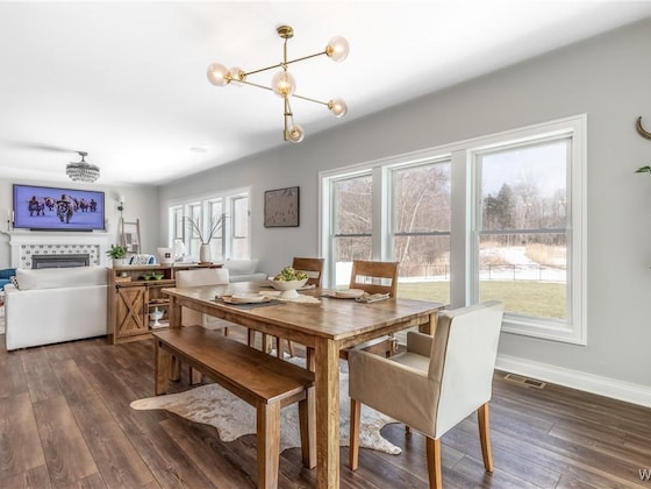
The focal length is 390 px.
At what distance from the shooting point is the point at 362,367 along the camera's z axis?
6.50 ft

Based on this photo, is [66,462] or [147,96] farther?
[147,96]

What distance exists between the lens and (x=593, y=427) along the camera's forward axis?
93.2 inches

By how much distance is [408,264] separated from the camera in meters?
4.14

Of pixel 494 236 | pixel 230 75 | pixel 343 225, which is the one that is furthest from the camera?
pixel 343 225

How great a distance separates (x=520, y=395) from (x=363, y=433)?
4.28 ft

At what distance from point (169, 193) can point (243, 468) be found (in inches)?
312

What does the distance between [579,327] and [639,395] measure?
551mm

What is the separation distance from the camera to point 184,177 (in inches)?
322

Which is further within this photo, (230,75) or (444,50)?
(444,50)

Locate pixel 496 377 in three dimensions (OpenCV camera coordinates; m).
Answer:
(1.42, 1.10, 3.16)

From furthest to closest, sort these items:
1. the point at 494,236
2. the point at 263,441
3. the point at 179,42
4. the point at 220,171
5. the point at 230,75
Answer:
the point at 220,171, the point at 494,236, the point at 179,42, the point at 230,75, the point at 263,441

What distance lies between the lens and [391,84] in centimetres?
354

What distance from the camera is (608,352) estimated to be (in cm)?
275

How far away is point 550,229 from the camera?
311 cm

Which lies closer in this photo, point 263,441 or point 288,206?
point 263,441

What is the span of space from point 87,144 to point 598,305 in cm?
626

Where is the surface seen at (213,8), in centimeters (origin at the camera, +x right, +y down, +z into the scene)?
(-72, -152, 252)

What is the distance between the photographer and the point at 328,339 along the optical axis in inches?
70.4

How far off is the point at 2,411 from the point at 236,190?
4431 millimetres

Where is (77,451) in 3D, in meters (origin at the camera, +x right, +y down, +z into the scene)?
(-1.41, 1.17, 2.23)

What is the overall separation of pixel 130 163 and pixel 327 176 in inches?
154

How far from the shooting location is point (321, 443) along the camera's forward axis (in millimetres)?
1837
